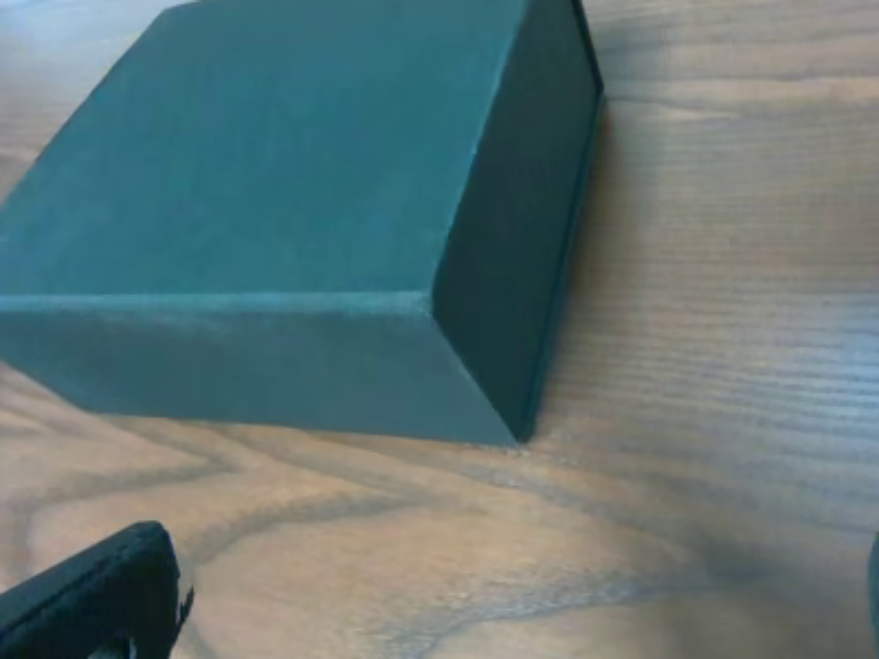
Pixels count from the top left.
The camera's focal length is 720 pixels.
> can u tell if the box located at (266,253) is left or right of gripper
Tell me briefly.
The answer is left.
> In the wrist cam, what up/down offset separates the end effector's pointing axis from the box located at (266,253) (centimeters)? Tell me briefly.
0.4 centimetres up relative to the gripper axis.
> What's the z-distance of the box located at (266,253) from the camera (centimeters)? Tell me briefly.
Roughly 20.1 centimetres.
